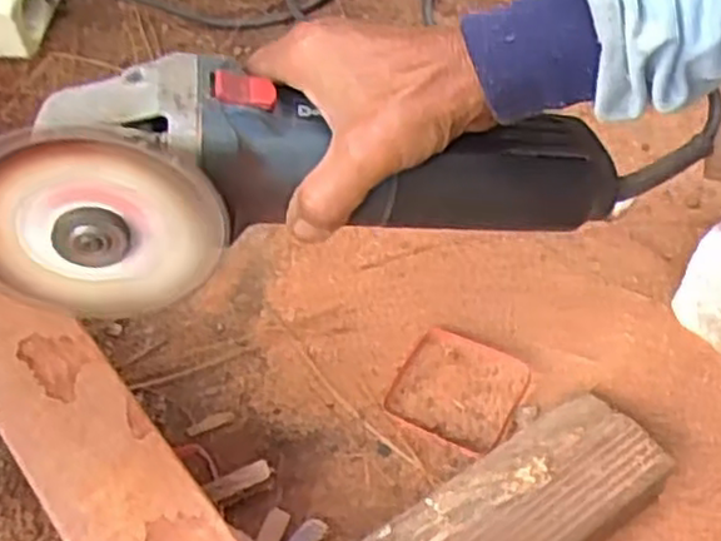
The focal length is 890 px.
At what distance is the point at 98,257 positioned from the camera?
363 millimetres

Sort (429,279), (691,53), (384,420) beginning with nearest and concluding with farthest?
(691,53)
(384,420)
(429,279)

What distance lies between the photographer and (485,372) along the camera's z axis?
0.524 meters

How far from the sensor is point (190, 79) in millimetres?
378

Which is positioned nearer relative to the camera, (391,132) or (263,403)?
(391,132)

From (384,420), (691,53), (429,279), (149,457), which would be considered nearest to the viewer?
(691,53)

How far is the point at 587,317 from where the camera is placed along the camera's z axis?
1.746 feet

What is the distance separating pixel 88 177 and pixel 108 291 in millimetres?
63

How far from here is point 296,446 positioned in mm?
517

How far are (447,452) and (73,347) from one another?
0.717ft

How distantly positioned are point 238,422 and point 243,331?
0.065 metres

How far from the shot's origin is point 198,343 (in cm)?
56.3

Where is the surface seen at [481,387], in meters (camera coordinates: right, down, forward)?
(0.071, 0.069, 0.521)

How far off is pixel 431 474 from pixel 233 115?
23.7cm

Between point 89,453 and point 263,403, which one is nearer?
point 89,453

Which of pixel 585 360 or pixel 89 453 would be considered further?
pixel 585 360

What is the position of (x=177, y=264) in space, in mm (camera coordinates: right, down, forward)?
(-77, -2, 377)

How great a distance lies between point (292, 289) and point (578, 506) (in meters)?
0.237

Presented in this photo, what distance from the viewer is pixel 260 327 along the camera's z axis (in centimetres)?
56.5

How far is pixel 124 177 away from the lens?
0.342m

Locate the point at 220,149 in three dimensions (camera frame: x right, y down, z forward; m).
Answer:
(-0.057, -0.049, 0.362)

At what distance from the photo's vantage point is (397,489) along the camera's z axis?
49.9cm

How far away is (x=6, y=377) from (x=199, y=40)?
34.6 cm
